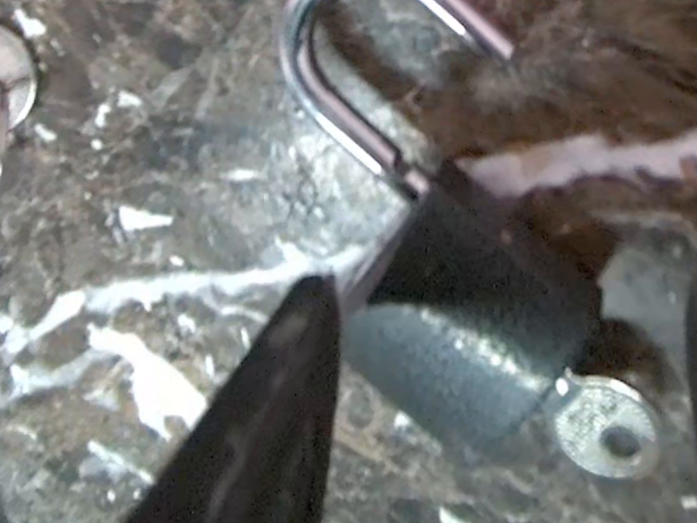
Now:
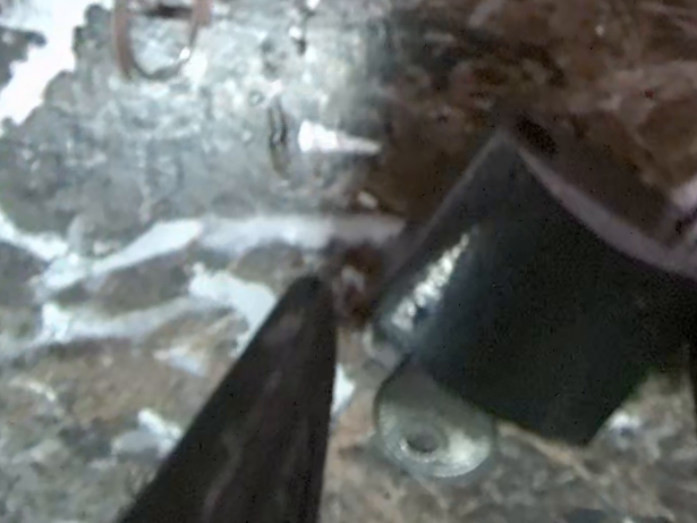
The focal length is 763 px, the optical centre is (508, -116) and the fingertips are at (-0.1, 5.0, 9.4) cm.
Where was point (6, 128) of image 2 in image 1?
out of view
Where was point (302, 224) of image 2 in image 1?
[142, 285]
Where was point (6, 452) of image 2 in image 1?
[18, 482]
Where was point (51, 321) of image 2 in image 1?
[18, 378]
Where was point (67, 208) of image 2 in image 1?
[4, 293]
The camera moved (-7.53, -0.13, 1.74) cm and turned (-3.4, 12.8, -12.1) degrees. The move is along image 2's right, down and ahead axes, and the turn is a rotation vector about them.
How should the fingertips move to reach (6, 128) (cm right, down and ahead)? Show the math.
In image 1: out of view, so can't triangulate
Depth by eye: about 9.8 cm
Right of the camera: about -6.4 cm
Down from the camera: about 2.9 cm
From the fingertips = (right, down, depth) - fingertips = (-6.4, 2.9, 9.8) - (-0.1, 5.0, 9.4) = (-6.3, -2.1, 0.4) cm
Is that point where the fingertips would close? no
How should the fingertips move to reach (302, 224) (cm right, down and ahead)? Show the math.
In image 1: (142, 285)
Lens distortion: small
With the camera's turn undone = (142, 285) rotated by (3.4, -12.8, 12.1) degrees = (-169, 173)
Parallax in x = -169 - 302 = -471 px
Pixels from centre = -169 - 508 = -677 px
Depth = (focal length * move right - pixels from centre * move ahead) / parallax = (763 * (-7.53) - (-677) * 1.74) / (-471) = (-5745.39 - (-1177.98)) / (-471) = -4567.41 / (-471) = 9.7 cm
Right of the camera: about -2.6 cm
Down from the camera: about 4.0 cm
From the fingertips = (right, down, depth) - fingertips = (-2.6, 4.0, 9.7) - (-0.1, 5.0, 9.4) = (-2.5, -1.0, 0.3) cm
Is that point where the fingertips would close? maybe
